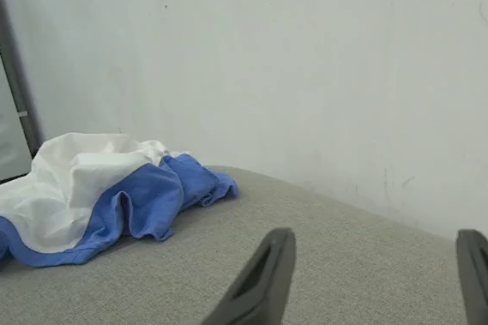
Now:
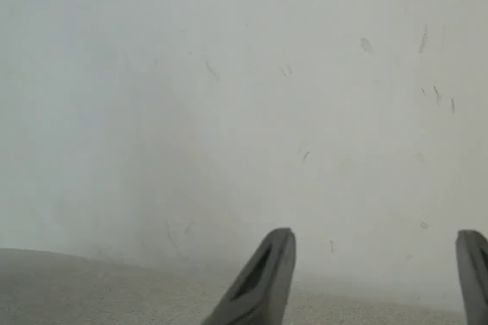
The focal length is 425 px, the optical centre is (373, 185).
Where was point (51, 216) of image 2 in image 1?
[277, 145]
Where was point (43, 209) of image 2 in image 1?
[271, 138]
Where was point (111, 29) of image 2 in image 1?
out of view
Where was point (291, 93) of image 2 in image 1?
out of view
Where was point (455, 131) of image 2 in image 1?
out of view
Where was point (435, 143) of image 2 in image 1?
out of view
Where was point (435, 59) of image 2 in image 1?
out of view
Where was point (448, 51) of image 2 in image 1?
out of view
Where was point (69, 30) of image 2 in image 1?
out of view
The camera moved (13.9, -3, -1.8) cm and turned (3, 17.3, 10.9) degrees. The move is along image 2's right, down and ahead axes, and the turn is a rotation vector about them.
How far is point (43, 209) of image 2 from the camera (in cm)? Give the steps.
Same point in image 1: (271, 138)
Lens distortion: too large to triangulate
Depth by eye: about 70.9 cm
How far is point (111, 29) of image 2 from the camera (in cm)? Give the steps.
Same point in image 1: out of view, so can't triangulate
Depth by eye: about 54.1 cm
